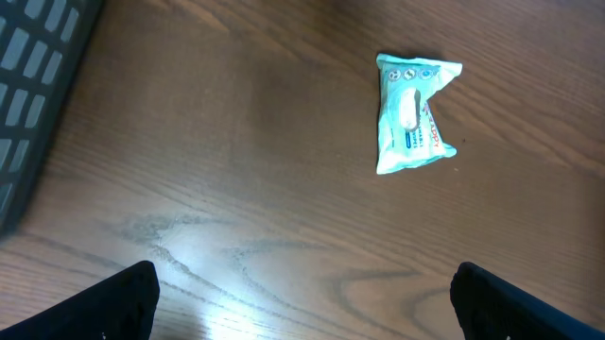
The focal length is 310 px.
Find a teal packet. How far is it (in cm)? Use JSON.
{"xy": [412, 146], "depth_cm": 33.5}
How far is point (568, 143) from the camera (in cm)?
39.1
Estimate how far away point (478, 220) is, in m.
0.37
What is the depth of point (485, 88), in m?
0.37
